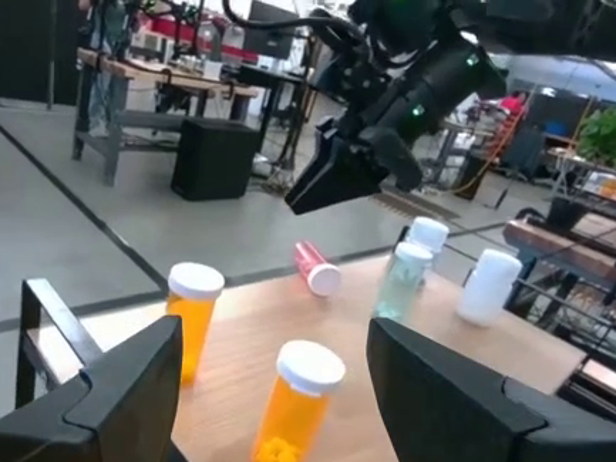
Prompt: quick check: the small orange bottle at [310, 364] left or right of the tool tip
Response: right

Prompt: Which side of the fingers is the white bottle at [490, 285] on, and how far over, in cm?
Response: 19.8cm to the right

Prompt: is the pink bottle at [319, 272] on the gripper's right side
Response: yes

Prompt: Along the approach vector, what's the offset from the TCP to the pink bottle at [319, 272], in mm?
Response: 267mm

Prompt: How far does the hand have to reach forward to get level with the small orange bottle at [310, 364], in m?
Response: 0.060m

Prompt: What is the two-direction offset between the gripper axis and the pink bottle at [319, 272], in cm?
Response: 5.4cm to the right; 8.8cm down

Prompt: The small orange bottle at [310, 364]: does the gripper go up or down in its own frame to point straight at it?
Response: down

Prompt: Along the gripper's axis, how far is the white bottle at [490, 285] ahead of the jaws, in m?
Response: 0.259m

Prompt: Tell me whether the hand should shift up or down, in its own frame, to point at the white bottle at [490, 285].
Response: down

